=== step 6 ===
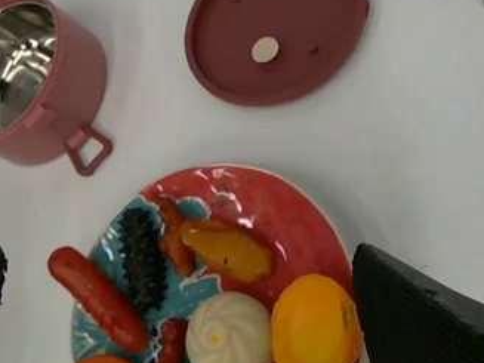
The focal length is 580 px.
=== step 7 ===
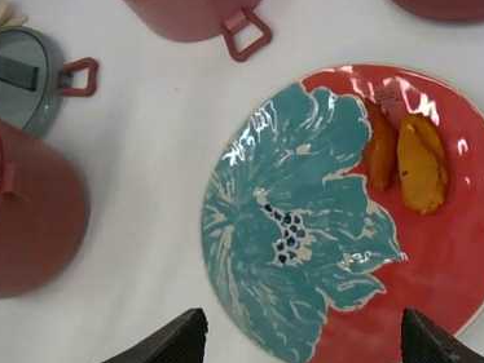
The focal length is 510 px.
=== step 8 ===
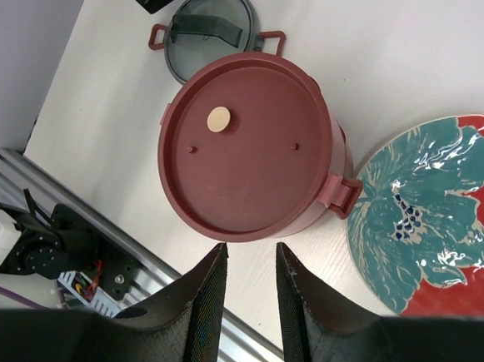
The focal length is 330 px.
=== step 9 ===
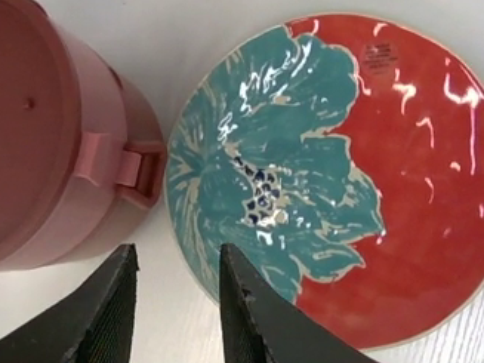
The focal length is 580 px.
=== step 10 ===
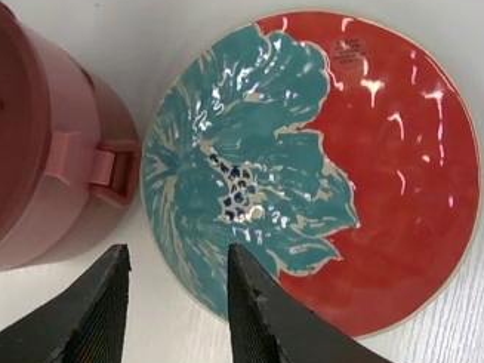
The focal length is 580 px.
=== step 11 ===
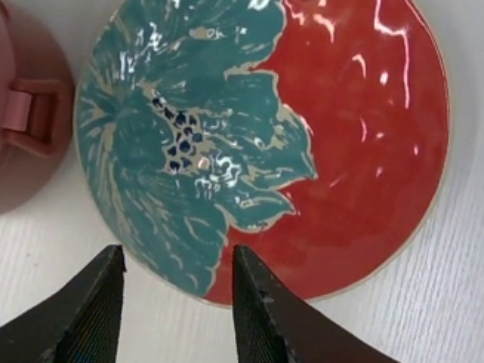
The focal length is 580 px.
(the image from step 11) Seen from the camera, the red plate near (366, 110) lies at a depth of 33 centimeters.
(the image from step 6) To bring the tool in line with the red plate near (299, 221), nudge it right.
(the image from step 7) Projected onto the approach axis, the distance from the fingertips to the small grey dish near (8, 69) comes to 34 centimeters.
